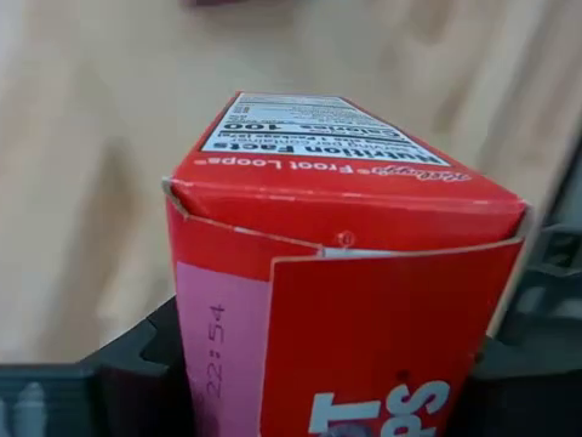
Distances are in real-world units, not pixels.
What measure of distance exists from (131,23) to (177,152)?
0.086 meters

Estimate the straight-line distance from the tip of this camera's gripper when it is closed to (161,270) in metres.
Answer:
0.221

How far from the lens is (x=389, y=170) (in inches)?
2.41

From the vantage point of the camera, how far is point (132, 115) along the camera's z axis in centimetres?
24.8

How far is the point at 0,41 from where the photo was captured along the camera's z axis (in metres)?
0.254

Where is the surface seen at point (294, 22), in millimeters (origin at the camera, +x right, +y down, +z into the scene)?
(2, -138, 277)

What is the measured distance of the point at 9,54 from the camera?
0.256m

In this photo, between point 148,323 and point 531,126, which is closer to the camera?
point 148,323

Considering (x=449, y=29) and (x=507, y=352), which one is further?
(x=449, y=29)

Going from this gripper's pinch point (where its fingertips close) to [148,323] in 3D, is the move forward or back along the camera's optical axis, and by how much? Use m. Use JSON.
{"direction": "back", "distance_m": 0.041}

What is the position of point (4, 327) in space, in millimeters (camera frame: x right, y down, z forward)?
(-213, 81, 271)

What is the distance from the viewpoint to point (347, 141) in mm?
77

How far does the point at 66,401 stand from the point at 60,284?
0.965 ft

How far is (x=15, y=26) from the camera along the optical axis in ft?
0.840

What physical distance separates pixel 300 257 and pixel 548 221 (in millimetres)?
458

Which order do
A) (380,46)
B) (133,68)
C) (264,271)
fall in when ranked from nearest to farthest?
(264,271)
(133,68)
(380,46)

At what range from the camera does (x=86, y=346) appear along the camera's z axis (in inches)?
11.48

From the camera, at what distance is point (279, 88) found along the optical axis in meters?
0.278

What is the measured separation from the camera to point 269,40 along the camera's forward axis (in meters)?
0.273

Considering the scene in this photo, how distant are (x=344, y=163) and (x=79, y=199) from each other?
0.274 meters

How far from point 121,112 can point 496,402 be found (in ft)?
0.832

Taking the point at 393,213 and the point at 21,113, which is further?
the point at 21,113

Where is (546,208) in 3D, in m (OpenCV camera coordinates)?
(0.259, -0.010, 0.421)

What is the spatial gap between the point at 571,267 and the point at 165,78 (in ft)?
1.400

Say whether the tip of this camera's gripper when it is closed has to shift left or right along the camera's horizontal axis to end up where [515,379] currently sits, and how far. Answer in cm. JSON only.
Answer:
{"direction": "right", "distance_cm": 2.9}

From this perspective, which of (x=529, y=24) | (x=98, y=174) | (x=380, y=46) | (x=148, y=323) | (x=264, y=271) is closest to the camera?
(x=264, y=271)

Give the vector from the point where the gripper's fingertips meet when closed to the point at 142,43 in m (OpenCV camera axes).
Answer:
(-0.096, -0.133, 0.136)
